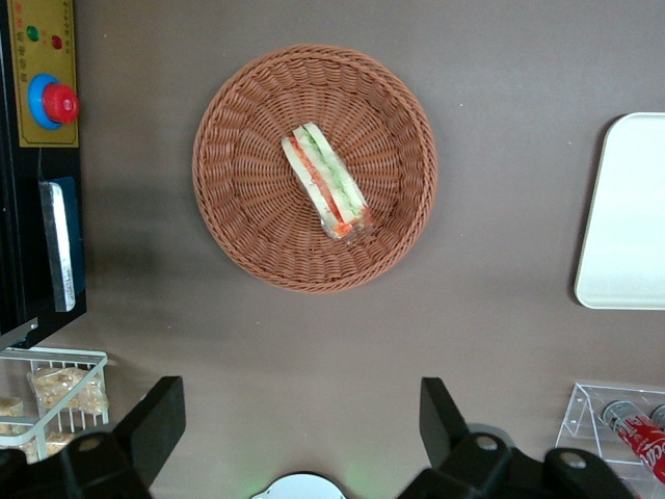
Q: Tell me how far it is between the basket at (244,172) and the tray at (626,214). Give it in inches. Roughly is fine. Just the number.
A: 20
Q: Please report how much more distance separates the camera from the spot at (189,363) than from the basket at (244,172). Give it in inches. Roughly is fine. Just the number.
A: 4
Q: Figure out whether the spot at (262,72) or the tray at (626,214) is nearer the camera.
A: spot at (262,72)
